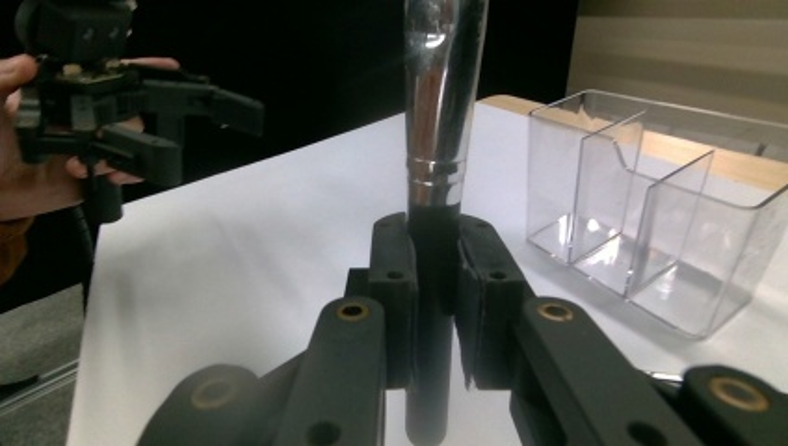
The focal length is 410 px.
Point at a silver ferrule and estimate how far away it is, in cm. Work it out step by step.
Pixel: (428, 78)
Edge pixels: (406, 103), (472, 103)
Span in the image = 472 - 406 = 66 px
True span ≈ 1.2 cm
Depth = focal length * true span / span in the image = 410 * 1.2 / 66 = 7.5 cm
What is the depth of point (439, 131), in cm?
7.3
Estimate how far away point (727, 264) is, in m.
0.186
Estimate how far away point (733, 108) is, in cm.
119.5
